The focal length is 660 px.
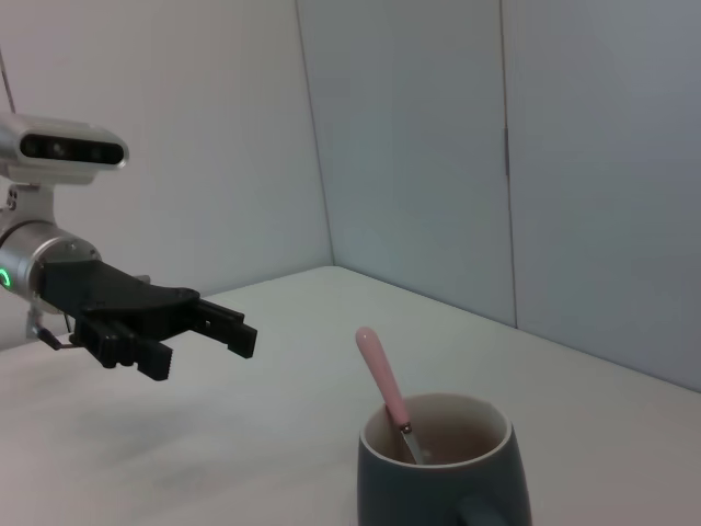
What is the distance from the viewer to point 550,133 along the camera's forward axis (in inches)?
23.04

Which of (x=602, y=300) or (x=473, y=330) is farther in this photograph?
(x=473, y=330)

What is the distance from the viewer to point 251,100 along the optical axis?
35.85 inches

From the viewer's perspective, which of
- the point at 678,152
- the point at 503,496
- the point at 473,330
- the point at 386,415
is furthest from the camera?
the point at 473,330

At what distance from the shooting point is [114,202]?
84.5cm

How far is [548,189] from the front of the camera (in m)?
0.604

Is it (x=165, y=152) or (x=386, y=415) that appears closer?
(x=386, y=415)

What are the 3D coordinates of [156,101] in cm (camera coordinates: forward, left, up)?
(84.8, 25.6, 20.7)

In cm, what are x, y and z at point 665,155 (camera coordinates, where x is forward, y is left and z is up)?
(49.7, -22.8, 8.1)

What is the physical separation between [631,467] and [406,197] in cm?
43.7

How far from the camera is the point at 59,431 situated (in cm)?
58.0

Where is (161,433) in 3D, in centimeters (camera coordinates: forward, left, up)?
(55.6, 16.3, -14.1)

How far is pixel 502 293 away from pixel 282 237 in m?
0.387

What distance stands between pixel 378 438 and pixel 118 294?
20.6 centimetres

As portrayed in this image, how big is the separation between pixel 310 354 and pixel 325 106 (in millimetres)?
391

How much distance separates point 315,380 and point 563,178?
289 mm

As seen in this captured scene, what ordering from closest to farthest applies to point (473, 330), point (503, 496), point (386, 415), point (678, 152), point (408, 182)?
1. point (503, 496)
2. point (386, 415)
3. point (678, 152)
4. point (473, 330)
5. point (408, 182)

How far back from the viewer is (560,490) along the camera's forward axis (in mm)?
427

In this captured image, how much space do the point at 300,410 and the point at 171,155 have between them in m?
0.449

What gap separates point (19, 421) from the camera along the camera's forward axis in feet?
1.994

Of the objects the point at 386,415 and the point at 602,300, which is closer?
the point at 386,415

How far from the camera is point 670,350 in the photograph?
0.535 meters

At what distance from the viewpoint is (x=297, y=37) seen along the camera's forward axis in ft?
3.047
